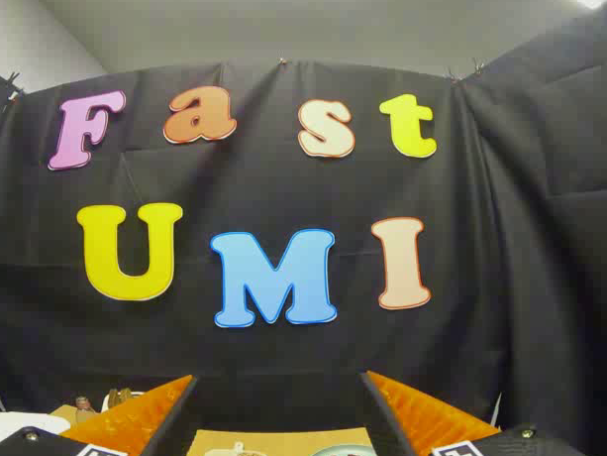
Q1. The spot at (496, 125) closer than the spot at (187, 359)? Write 1 for yes and 0 for no.
A1. 0

Q2. I want to know how far the spot at (518, 395) is from the camera. (in cm)
A2. 65.2 cm

Q3. At what distance from the camera does the spot at (236, 183) appear, in cm?
A3. 90.8 cm

Q4. Depth of the spot at (257, 320) from the viewer, in cm?
A4. 83.5 cm

Q5. Taking depth into account, what's the distance between the spot at (518, 395) and the spot at (99, 121), in cm?
A5. 165.9 cm

Q6. The spot at (99, 121) closer than 57 cm to the lens? Write 1 for yes and 0 for no.
A6. 0

